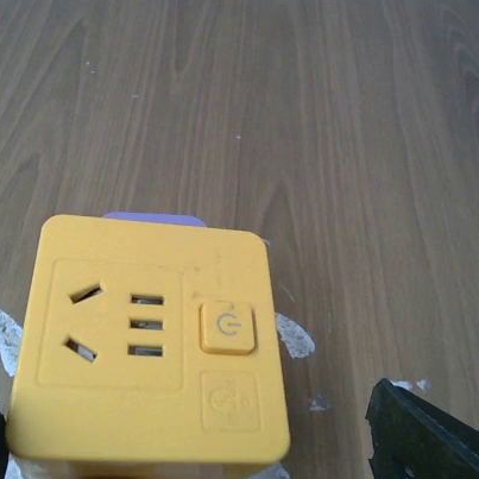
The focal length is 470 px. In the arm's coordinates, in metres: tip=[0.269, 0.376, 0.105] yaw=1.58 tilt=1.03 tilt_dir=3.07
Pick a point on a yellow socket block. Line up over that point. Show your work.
Yellow socket block: at (149, 388)
Spot straight below the gripper: (187, 417)
Error right in the picture ≈ -0.009 m
Error up in the picture ≈ 0.006 m
Picture right, in the arm's axes = (cos(yaw), sin(yaw)) = (cos(1.58), sin(1.58)) = (-0.009, 1.000)
Picture up, in the arm's axes = (-sin(yaw), cos(yaw)) = (-1.000, -0.009)
Move = error right * picture right + error up * picture up = -0.009 * (-0.009, 1.000) + 0.006 * (-1.000, -0.009) = (-0.006, -0.009) m
Target = tip + move = (0.269, 0.376) + (-0.006, -0.009) = (0.263, 0.367) m
Distance to move = sqrt((-0.006)^2 + (-0.009)^2) = 0.011 m
Lined up already (within 0.02 m)? 0.011 < 0.02, so yes
